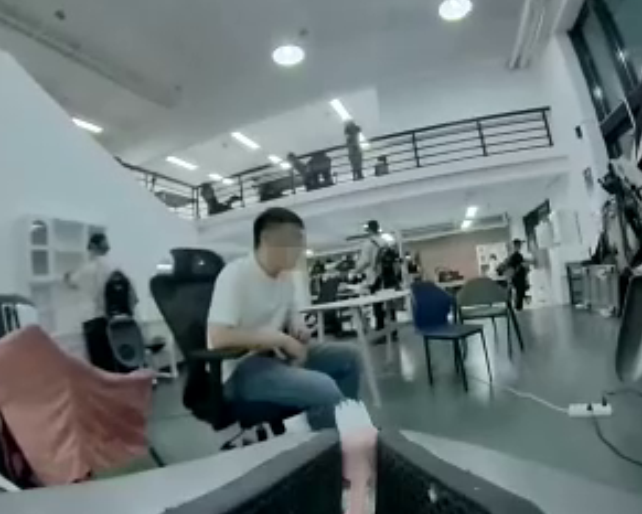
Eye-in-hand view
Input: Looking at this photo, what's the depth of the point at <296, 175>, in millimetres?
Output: 6667 millimetres
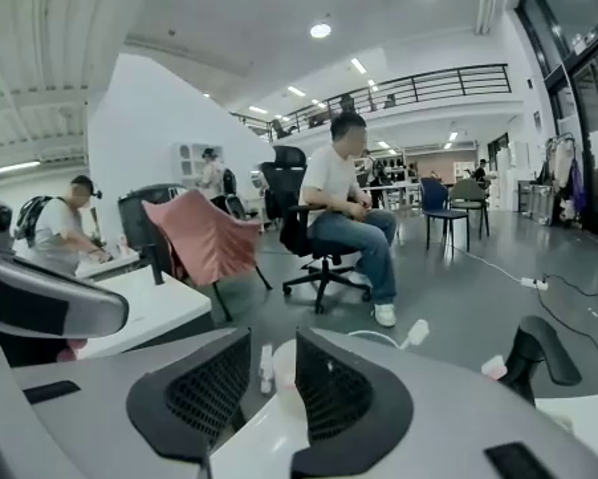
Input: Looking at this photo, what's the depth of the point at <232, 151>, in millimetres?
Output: 3752 millimetres
